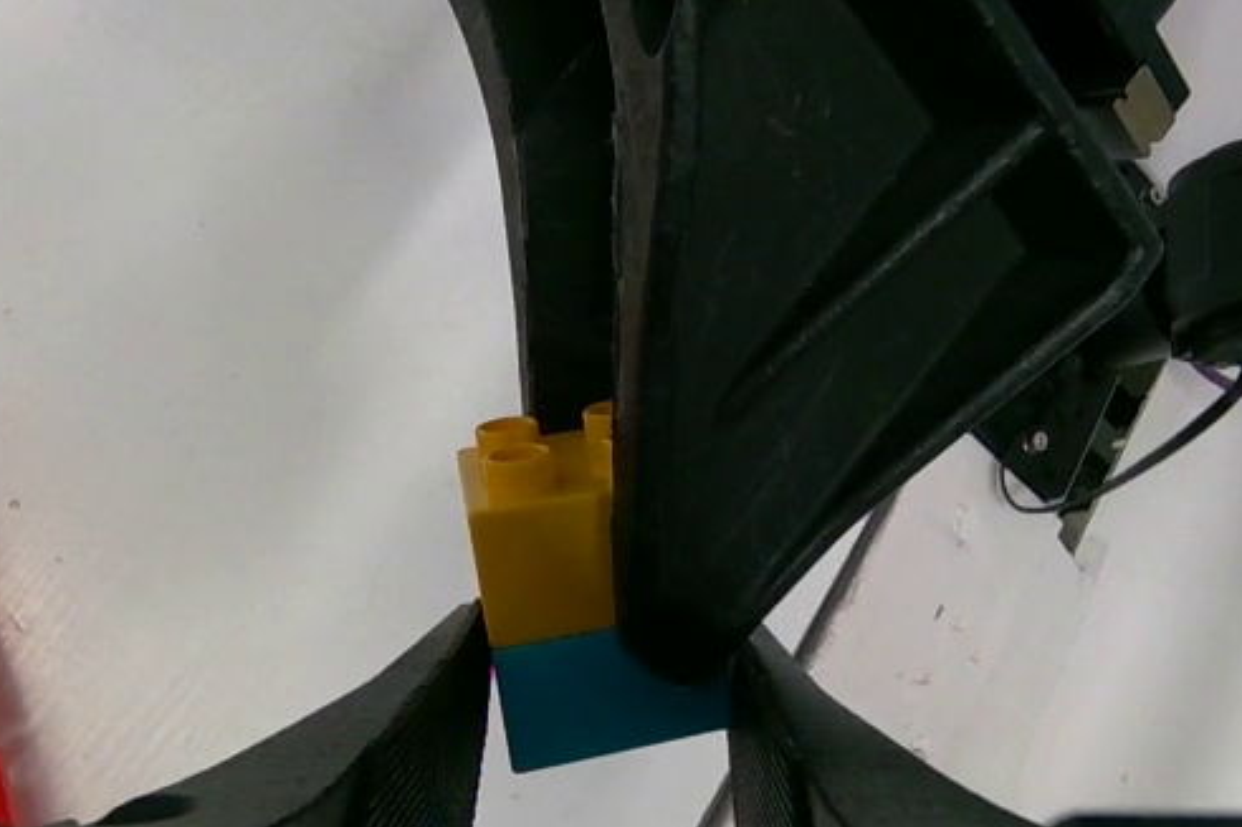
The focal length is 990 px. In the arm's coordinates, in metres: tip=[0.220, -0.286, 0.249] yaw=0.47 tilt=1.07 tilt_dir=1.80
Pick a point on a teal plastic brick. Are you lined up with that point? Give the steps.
Teal plastic brick: pixel (595, 701)
Spot straight below the gripper: (607, 627)
Error right in the image ~ -0.008 m
Error up in the image ~ -0.011 m
Image right, in the arm's axes = (cos(yaw), sin(yaw)) = (cos(0.47), sin(0.47)) = (0.892, 0.453)
Image up, in the arm's axes = (-sin(yaw), cos(yaw)) = (-0.453, 0.892)
Move = error right * image right + error up * image up = -0.008 * (0.892, 0.453) + (-0.011) * (-0.453, 0.892) = (-0.002, -0.013) m
Goal = tip + move = (0.220, -0.286) + (-0.002, -0.013) = (0.218, -0.299) m
Length of the move = sqrt((-0.002)**2 + (-0.013)**2) = 0.013 m
Lined up (within 0.02 m)? 0.013 < 0.02, so yes
